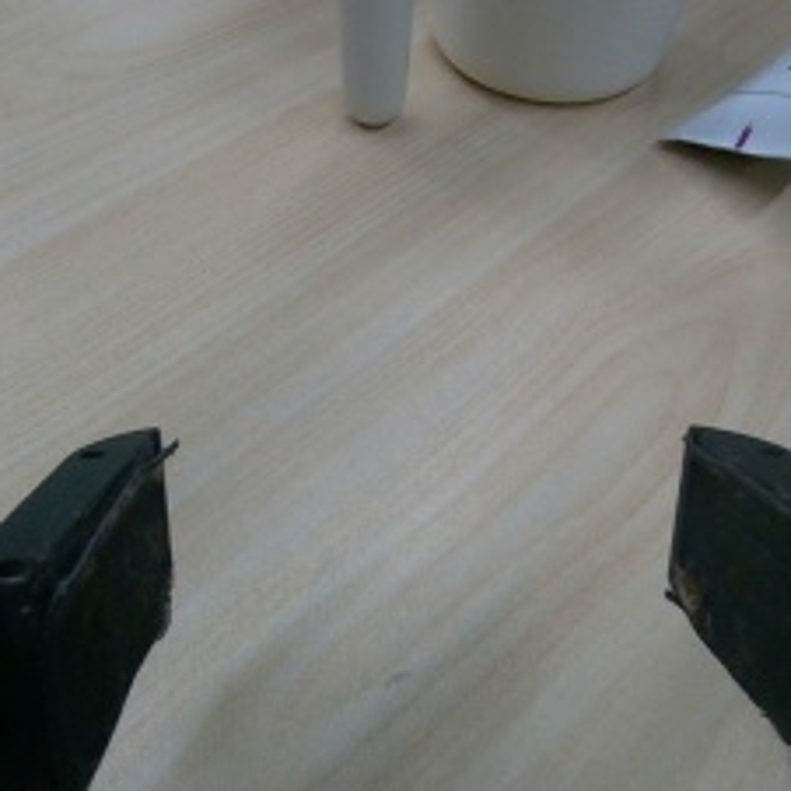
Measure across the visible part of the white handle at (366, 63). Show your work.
Physical size ≈ 1.6 cm
Edge pixels: (344, 63), (407, 63)
Size in pixels = 407 - 344 = 63 px
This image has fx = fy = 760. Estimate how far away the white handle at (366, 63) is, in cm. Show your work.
Depth = focal length · physical size / size in pixels = 760 · 1.6 / 63 = 19.3 cm
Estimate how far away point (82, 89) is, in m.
0.220
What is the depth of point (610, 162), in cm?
20.6
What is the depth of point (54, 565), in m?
0.068
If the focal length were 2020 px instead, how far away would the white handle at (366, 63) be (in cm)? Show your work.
Depth = focal length · physical size / size in pixels = 2020 · 1.6 / 63 = 51.3 cm
